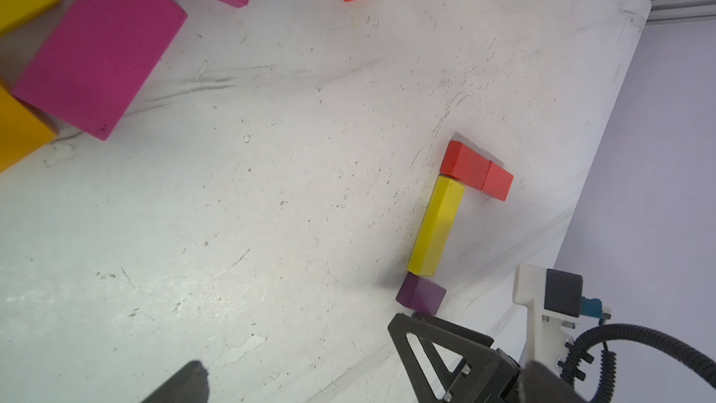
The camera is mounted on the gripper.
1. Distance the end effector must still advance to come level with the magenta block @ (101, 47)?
66 millimetres.
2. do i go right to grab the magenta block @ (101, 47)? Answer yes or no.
No.
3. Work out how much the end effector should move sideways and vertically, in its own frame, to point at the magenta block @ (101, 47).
Left 99 millimetres, then up 83 millimetres.
